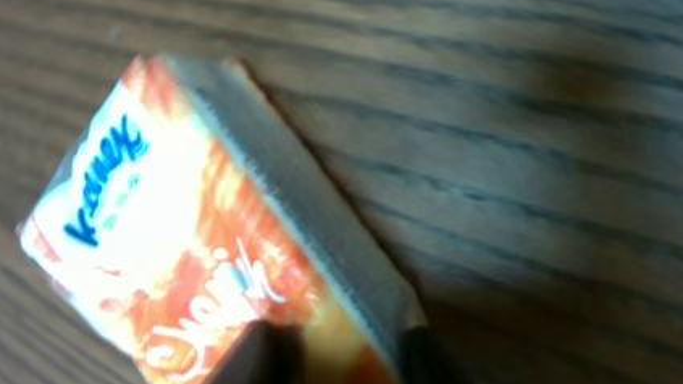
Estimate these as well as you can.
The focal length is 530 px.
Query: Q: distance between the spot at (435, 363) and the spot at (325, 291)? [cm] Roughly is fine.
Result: 2 cm.
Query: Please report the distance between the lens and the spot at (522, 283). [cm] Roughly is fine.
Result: 10 cm.
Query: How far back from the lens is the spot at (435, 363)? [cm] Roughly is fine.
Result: 8 cm.
